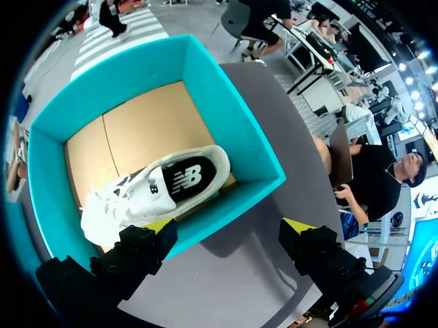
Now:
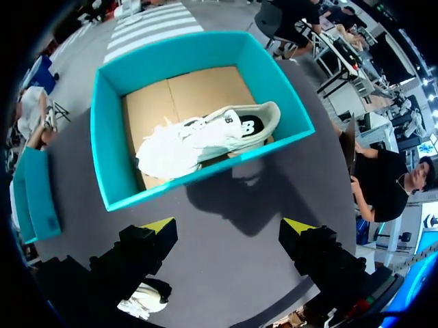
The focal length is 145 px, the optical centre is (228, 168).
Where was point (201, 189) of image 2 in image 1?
hidden
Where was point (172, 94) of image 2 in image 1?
[107, 138]
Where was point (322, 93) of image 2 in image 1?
[296, 90]
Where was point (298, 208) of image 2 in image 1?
[273, 247]
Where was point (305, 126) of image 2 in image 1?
[272, 171]
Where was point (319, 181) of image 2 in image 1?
[298, 210]
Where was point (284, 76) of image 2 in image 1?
[237, 95]
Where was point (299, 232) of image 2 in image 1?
on the gripper
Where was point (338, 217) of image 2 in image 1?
hidden
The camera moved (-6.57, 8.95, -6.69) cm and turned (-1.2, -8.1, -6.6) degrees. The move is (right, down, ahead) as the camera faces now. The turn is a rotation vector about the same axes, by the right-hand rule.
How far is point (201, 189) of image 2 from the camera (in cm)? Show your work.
In image 1: hidden, so can't triangulate
Depth ≈ 31.1 cm
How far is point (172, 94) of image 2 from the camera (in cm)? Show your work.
In image 1: (107, 138)
Lens distortion: too large to triangulate
Depth ≈ 31.5 cm
